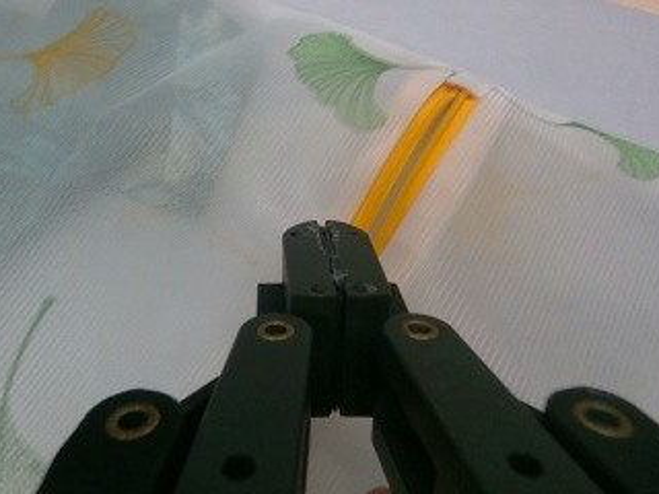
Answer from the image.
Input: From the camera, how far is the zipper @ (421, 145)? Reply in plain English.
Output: The distance from the camera to the zipper @ (421, 145) is 152mm.
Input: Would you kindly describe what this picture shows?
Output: A black robotic gripper is held over a whitish, finely textured fabric item printed with fan-shaped leaves, with a zipper running along part of it.
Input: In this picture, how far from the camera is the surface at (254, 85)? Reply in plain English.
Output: The camera's distance to the surface at (254, 85) comes out to 158mm.
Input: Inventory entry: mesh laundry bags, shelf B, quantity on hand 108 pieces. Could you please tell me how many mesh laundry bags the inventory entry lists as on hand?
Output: The entry lists 108 pieces on hand.
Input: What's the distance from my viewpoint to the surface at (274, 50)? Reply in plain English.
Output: Measured from the camera, the surface at (274, 50) is 167mm away.
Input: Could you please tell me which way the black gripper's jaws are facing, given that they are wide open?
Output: The gripper's jaws are actually closed together, and they point away from the camera.
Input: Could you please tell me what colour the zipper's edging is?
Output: Yellow-orange
